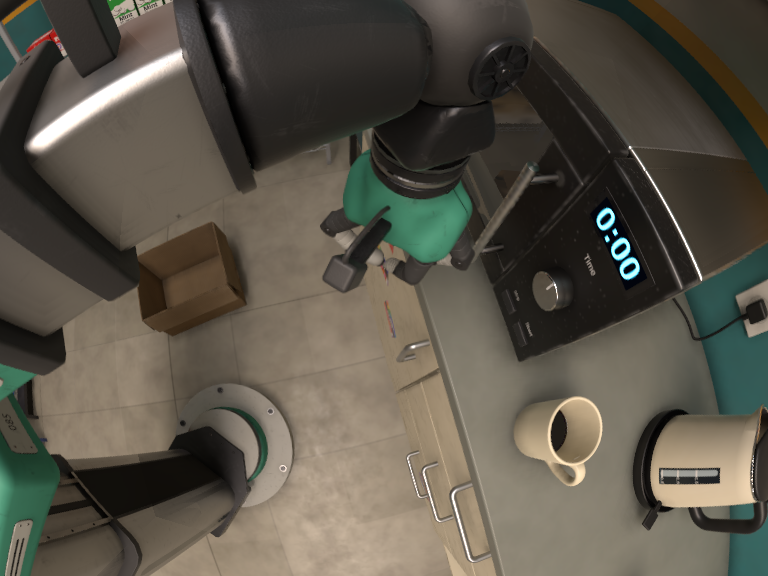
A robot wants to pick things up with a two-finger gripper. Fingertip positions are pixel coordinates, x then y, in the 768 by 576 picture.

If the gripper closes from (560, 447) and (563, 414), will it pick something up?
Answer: No

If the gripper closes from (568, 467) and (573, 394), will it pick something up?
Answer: Yes

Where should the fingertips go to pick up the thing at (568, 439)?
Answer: [[557, 467], [564, 394]]

